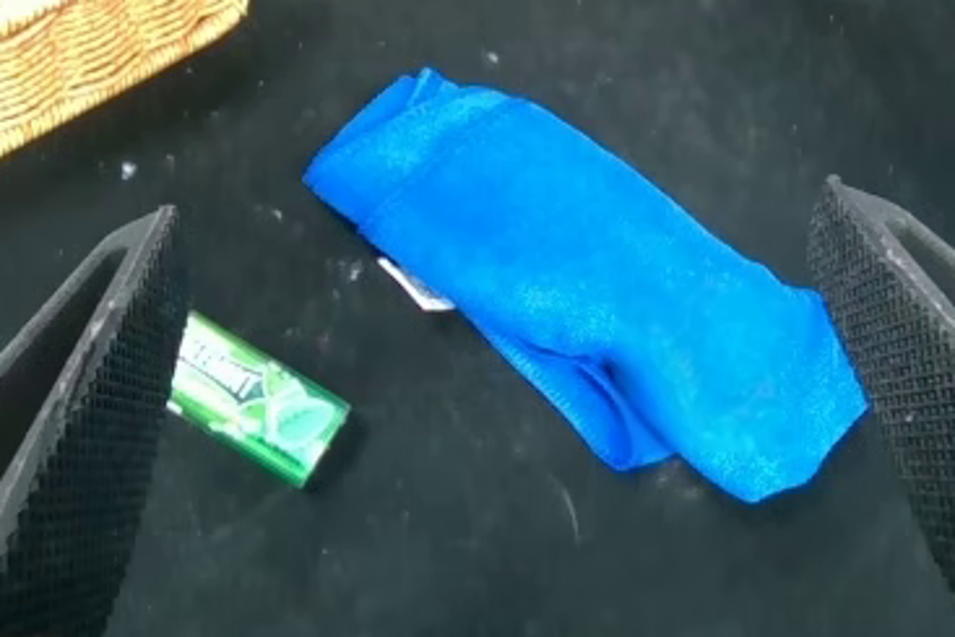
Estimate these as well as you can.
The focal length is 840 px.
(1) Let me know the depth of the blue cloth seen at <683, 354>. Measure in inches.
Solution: It's roughly 10.6 inches from the lens.
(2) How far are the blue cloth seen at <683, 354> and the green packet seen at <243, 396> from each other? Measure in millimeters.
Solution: Roughly 141 millimeters in a straight line.
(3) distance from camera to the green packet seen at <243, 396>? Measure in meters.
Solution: Maybe 0.269 meters.
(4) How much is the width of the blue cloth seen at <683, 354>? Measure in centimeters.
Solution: 8.2 centimeters, roughly.
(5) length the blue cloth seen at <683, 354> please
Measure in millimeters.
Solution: That's around 198 millimeters.
